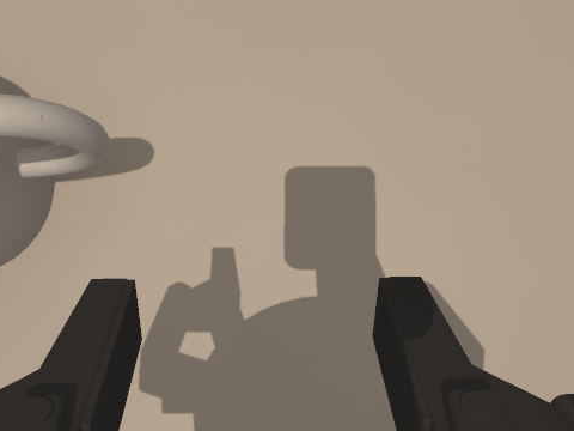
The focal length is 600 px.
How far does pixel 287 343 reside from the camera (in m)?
0.23

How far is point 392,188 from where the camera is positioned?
0.23 meters

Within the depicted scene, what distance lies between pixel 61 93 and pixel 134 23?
40mm

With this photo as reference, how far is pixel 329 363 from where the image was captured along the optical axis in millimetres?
226

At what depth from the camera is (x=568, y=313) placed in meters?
0.23

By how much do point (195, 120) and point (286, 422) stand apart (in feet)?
0.39

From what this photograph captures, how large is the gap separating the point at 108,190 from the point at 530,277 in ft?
0.54

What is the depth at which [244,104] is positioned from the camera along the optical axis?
0.23m

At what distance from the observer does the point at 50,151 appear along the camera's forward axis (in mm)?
199

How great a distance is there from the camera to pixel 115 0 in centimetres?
23.3

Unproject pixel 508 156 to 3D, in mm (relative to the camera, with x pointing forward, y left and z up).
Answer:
(231, -86, 23)

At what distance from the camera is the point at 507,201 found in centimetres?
23.0

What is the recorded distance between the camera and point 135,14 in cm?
23.3

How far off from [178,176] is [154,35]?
2.22 inches

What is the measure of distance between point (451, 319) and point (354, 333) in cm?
3.7

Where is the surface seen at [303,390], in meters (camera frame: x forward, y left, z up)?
(0.225, -0.006, -0.066)

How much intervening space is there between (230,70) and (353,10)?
54 millimetres

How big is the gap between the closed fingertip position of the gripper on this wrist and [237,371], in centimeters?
12.8

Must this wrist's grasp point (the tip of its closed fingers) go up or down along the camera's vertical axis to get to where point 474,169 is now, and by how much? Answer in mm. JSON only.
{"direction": "up", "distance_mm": 34}

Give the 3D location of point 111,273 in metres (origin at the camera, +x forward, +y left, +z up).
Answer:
(0.227, 0.067, -0.022)
